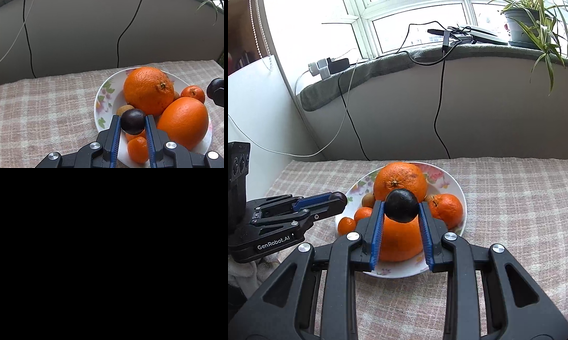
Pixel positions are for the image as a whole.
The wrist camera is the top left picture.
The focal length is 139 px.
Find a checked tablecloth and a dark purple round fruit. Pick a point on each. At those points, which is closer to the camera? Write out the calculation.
Checked tablecloth: at (23, 114), depth ≈ 15.6 cm
Dark purple round fruit: at (132, 121), depth ≈ 11.3 cm
Compare the depths: 11.3 < 15.6
Answer: dark purple round fruit
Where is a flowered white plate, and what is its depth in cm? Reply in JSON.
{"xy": [102, 96], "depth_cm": 18.3}
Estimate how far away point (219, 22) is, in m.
0.509
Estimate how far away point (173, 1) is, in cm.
36.0
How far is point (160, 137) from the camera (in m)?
0.089
